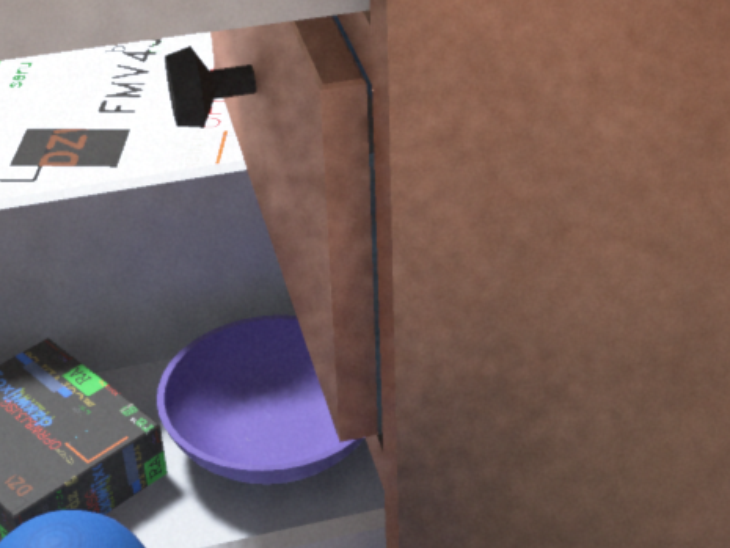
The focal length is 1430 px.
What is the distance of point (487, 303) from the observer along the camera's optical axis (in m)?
0.383

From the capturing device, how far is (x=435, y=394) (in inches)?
15.67

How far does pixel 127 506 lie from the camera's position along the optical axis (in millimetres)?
611

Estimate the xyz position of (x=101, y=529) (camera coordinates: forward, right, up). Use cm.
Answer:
(51.9, -9.4, -9.1)

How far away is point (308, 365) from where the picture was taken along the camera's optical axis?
661 mm

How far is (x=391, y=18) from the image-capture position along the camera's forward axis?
1.060 ft

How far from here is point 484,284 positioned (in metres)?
0.378

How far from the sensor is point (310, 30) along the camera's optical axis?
0.381 metres

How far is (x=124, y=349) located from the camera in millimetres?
674

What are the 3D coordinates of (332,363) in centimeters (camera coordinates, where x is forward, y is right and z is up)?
(42.1, -1.0, -2.6)
